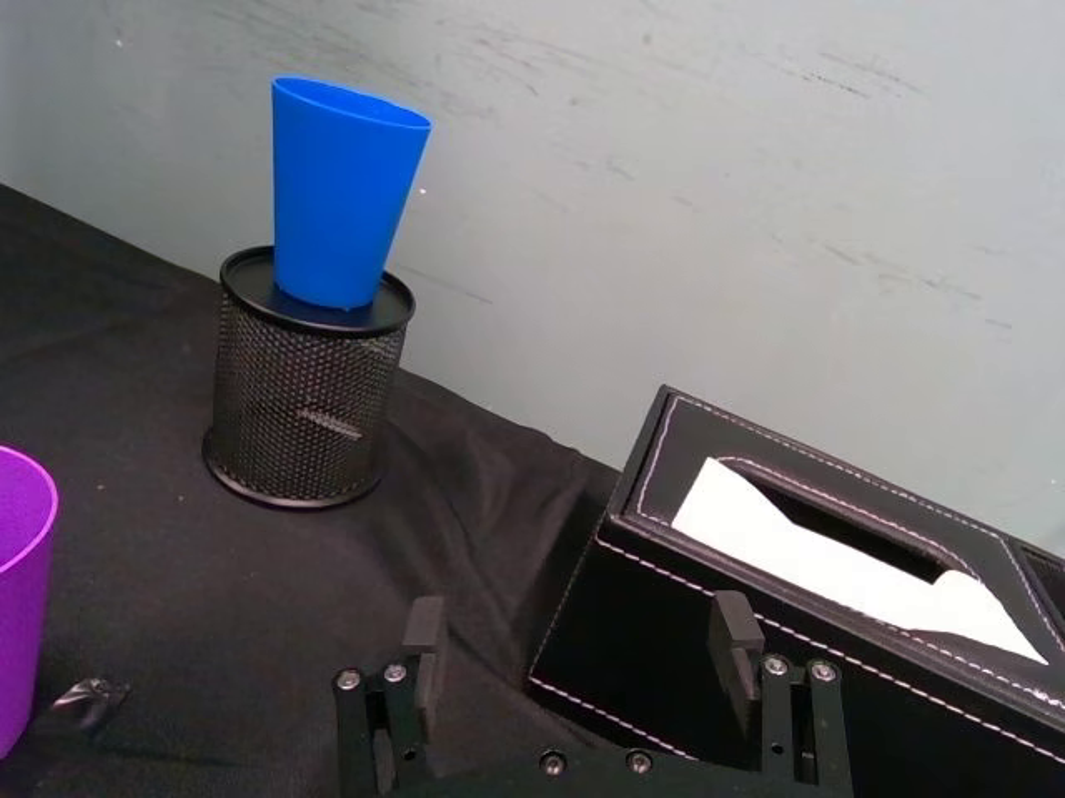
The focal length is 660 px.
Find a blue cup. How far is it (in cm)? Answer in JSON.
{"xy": [350, 148], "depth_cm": 24.0}
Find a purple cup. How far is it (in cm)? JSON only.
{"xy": [27, 489], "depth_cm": 17.6}
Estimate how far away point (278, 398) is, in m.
0.274
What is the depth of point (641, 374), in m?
0.717
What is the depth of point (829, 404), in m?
0.666
